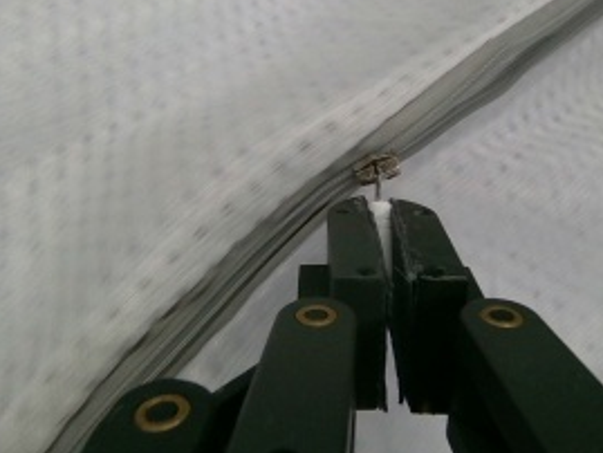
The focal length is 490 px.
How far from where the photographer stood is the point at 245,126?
0.439ft

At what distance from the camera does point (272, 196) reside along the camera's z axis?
119 mm

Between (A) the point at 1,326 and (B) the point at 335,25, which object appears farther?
(B) the point at 335,25

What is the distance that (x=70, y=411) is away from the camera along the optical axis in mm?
99

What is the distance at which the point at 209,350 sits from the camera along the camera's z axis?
0.12 meters

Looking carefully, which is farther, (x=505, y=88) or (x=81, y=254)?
(x=505, y=88)

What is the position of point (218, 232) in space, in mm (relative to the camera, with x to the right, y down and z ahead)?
(-19, 1, 112)

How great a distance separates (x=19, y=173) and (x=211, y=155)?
44mm

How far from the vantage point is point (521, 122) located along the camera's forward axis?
0.17 metres

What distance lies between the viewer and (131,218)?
0.12 meters

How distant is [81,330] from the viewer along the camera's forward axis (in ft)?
0.34

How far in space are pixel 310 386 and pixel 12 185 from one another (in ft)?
0.29

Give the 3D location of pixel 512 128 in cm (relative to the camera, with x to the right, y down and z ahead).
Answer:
(7.6, -3.5, 17.2)

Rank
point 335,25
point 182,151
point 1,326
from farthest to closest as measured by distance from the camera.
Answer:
1. point 335,25
2. point 182,151
3. point 1,326

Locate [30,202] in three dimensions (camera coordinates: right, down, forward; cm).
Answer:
(-6.1, -0.5, 11.2)

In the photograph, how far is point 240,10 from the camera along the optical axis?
0.553 ft

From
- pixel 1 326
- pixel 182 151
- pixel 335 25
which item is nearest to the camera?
pixel 1 326

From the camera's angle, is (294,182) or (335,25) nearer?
(294,182)

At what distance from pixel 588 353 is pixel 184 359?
0.11 meters

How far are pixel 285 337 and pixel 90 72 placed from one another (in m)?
0.12

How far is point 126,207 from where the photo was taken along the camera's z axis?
0.12 metres

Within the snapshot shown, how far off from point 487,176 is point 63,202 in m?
0.13
